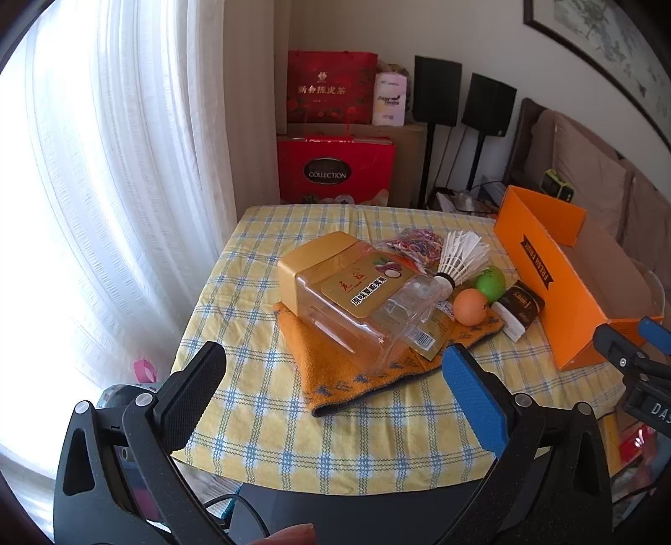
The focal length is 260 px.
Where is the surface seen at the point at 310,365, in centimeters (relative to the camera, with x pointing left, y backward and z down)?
(1.8, -20.1, 7.7)

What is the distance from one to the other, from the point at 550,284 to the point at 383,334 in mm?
246

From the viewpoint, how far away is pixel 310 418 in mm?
186

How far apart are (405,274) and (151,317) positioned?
0.41 metres

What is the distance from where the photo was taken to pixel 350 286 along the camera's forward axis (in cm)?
20.2

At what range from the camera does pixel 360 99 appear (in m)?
0.56

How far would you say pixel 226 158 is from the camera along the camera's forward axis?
1.119 ft

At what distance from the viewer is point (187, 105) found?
24.8 cm

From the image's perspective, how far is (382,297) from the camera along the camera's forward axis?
193mm

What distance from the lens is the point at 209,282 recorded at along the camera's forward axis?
30.5cm

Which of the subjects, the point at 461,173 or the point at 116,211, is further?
the point at 461,173

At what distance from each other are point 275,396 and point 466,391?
17.1cm

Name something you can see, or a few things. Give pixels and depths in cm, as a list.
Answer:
- green case [491,282]: 26.7 cm
- orange ball [470,307]: 22.8 cm
- orange towel [365,369]: 19.7 cm
- black tissue pack [520,308]: 23.7 cm
- shuttlecock [459,258]: 26.0 cm
- gold lid [305,267]: 21.9 cm

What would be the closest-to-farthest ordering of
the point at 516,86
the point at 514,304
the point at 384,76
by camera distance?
the point at 514,304, the point at 384,76, the point at 516,86

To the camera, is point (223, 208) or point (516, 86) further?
point (516, 86)

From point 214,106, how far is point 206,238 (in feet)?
0.70

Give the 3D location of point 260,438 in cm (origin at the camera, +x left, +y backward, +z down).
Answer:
(5.9, -17.2, 13.6)

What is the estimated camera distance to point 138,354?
1.208 ft
